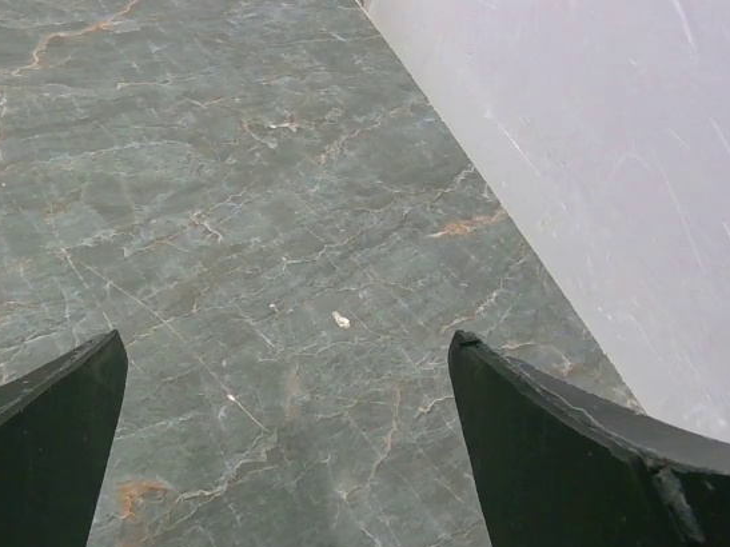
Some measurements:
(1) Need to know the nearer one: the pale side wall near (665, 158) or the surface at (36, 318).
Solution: Should be the surface at (36, 318).
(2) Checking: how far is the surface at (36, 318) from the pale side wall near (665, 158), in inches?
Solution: Around 13.2 inches, point to point.
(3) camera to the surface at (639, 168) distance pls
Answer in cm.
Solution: Looks like 35.6 centimetres.
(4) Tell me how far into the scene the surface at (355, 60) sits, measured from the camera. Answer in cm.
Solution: It's 45.3 centimetres away.
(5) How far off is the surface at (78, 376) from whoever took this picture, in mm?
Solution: Around 110 millimetres.
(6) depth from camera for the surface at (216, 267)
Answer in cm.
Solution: Roughly 27.7 centimetres from the viewpoint.
